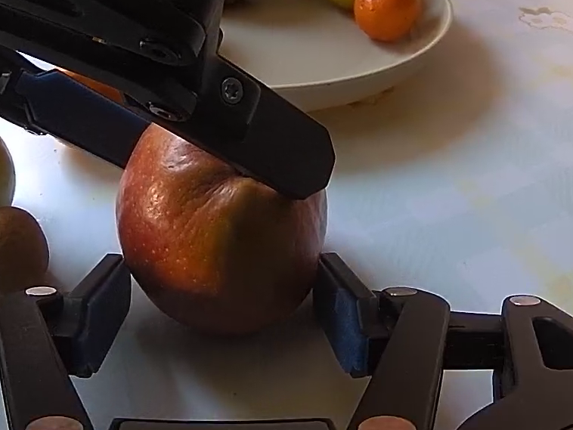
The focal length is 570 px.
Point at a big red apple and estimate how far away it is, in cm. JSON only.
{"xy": [224, 254], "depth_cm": 11.1}
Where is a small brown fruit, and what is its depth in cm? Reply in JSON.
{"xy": [10, 254], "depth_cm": 16.5}
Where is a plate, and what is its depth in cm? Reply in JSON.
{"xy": [287, 36], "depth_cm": 29.9}
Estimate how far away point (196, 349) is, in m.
0.155
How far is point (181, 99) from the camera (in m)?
0.099
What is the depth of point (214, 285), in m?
0.112
